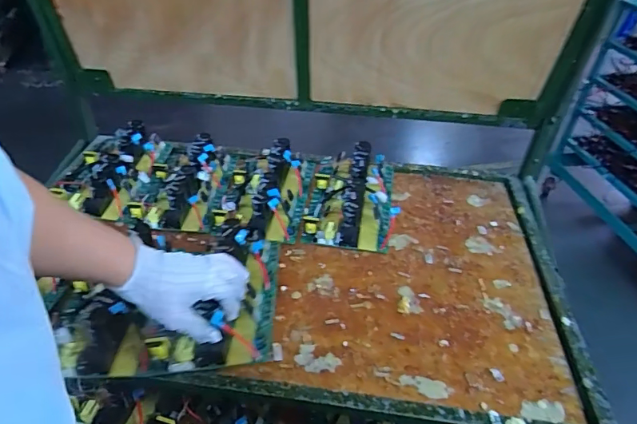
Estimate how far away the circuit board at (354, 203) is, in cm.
81.3
